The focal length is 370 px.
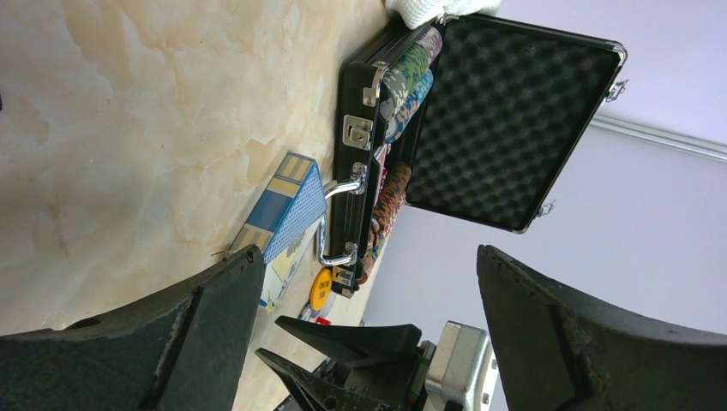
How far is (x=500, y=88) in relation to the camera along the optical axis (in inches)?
18.36

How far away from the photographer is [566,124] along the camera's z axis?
0.47 metres

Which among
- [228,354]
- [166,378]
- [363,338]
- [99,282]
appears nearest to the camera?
[166,378]

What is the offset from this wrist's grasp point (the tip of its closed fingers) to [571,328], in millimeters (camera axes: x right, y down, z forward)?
(44, 7, -70)

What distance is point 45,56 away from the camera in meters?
0.09

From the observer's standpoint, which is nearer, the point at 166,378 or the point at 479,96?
the point at 166,378

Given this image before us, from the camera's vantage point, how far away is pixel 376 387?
0.828 ft

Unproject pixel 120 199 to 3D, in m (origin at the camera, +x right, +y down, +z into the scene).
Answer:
(-0.089, -0.002, 0.131)

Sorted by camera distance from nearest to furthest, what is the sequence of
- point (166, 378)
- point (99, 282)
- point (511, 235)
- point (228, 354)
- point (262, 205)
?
point (166, 378)
point (228, 354)
point (99, 282)
point (262, 205)
point (511, 235)

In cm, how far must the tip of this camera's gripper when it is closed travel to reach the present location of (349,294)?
32.3

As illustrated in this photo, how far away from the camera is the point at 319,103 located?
0.27m

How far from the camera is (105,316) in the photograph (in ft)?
0.26

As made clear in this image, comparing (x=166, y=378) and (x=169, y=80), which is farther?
(x=169, y=80)

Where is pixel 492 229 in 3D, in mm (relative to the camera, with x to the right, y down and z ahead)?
(329, 65, 991)

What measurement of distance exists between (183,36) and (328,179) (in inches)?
8.46

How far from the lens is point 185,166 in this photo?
15.7cm

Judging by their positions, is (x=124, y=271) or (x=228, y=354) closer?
(x=228, y=354)

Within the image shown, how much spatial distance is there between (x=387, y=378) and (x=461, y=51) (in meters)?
0.38

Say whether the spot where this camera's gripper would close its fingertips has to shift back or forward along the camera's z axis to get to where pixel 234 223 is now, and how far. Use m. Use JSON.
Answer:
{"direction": "forward", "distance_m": 0.061}

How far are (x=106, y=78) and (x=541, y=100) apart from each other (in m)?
0.47

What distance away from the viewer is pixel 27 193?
10.1 centimetres

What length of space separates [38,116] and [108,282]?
67 millimetres

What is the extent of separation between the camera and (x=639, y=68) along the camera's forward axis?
0.78 metres

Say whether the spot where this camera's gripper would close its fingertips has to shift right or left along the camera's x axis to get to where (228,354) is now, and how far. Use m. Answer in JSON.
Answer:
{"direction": "left", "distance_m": 0.043}

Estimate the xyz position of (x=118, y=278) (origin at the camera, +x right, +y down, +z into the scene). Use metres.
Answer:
(-0.096, 0.028, 0.141)

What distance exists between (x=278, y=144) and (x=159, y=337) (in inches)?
6.59

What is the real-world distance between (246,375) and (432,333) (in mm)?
770
